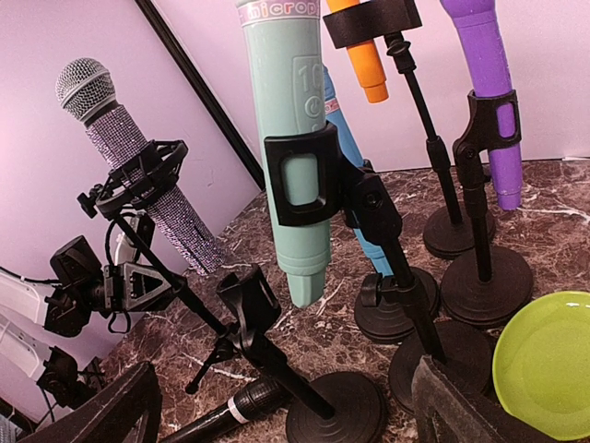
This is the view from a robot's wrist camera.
Input: how far left-right is the mint microphone located at [281, 28] relative to the hand
Output: left by 0.3 centimetres
Input: 4 centimetres forward along the gripper axis — would that still leave it short of the mint microphone located at [281, 28]? Reply YES or NO.
Output: YES
Input: wrist camera vertical offset from the tool axis to the mint microphone located at [281, 28]
Output: up by 11.0 centimetres
